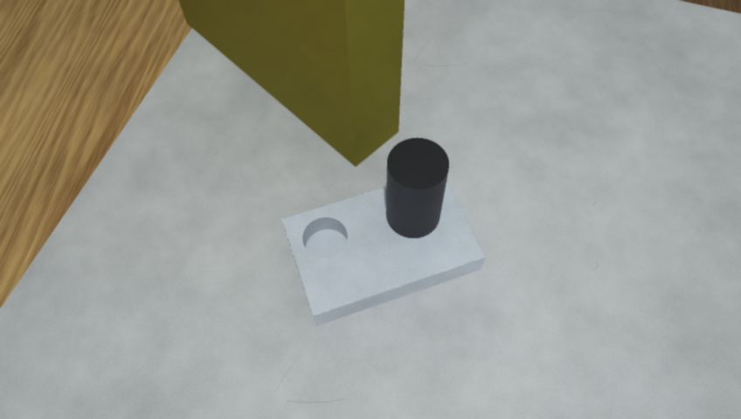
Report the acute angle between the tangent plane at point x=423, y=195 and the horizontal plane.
90°
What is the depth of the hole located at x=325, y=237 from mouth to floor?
0.6 inches
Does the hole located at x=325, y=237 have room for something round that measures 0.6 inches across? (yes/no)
yes
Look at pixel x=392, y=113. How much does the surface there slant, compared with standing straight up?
0°
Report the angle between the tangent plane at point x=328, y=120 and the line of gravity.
0°
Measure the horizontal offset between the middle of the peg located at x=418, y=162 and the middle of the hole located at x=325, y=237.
2.1 inches
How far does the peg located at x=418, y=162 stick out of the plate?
2.1 inches
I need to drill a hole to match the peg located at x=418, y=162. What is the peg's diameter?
1.2 inches
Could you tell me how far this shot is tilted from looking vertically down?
29°
